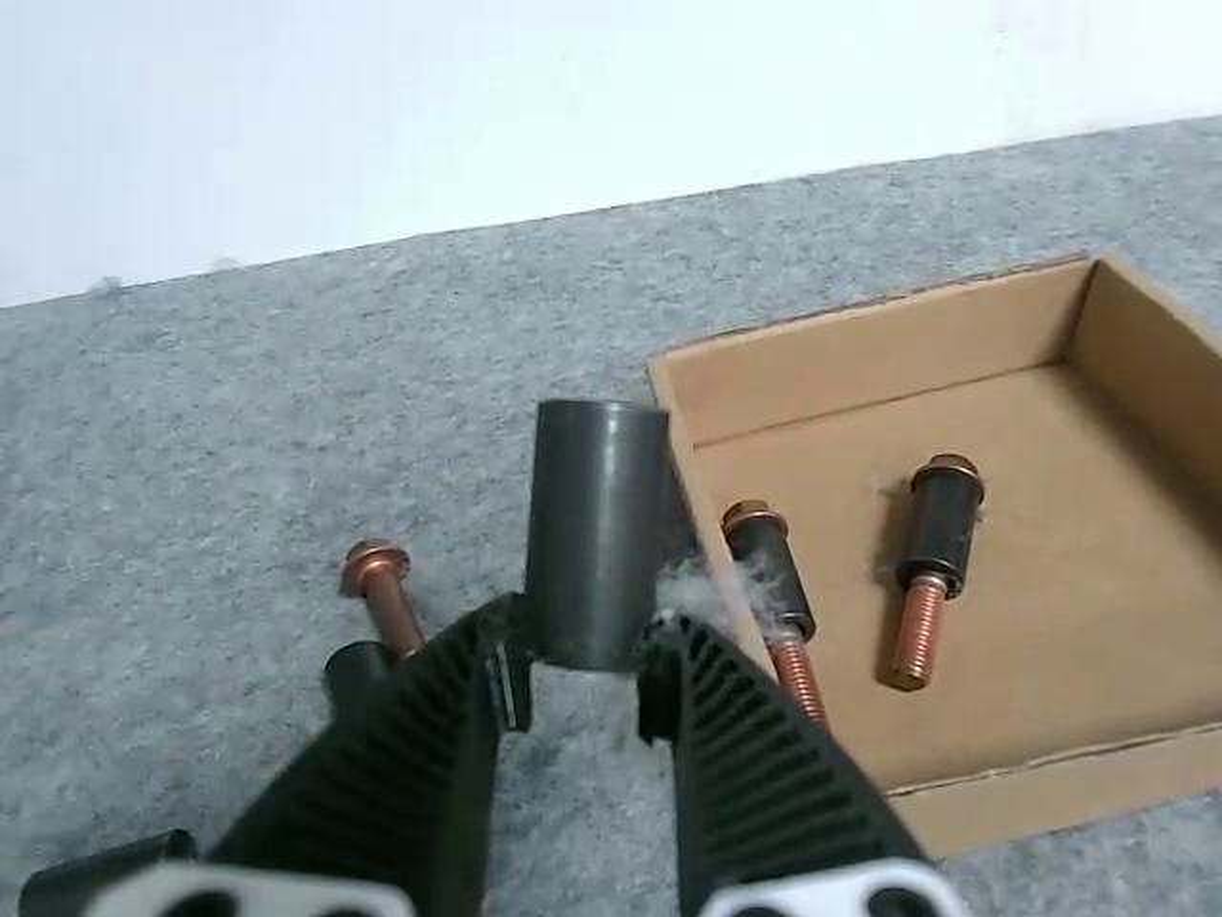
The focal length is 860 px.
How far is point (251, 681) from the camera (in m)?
0.248
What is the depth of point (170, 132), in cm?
40.1
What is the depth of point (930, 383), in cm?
29.7
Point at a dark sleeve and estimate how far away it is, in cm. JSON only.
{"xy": [596, 526], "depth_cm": 12.6}
